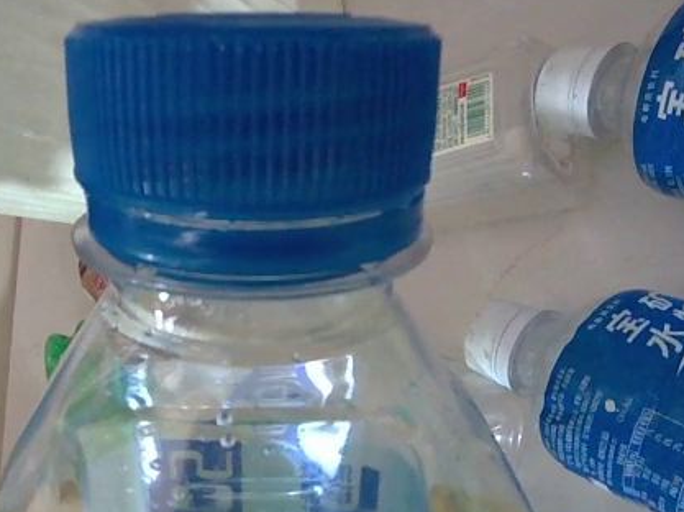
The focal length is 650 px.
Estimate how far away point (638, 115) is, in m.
0.191
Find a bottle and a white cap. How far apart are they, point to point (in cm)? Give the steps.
Bottle: pixel (652, 388), depth: about 17.5 cm
White cap: pixel (502, 322), depth: about 23.1 cm
Offset across the image: about 2.5 cm
Depth offset = 23.1 - 17.5 = 5.6 cm
Total distance = sqrt(offset across the image^2 + depth offset^2) = sqrt(2.5^2 + 5.6^2) = 6.1 cm
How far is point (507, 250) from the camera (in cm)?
27.9
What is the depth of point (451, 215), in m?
0.298
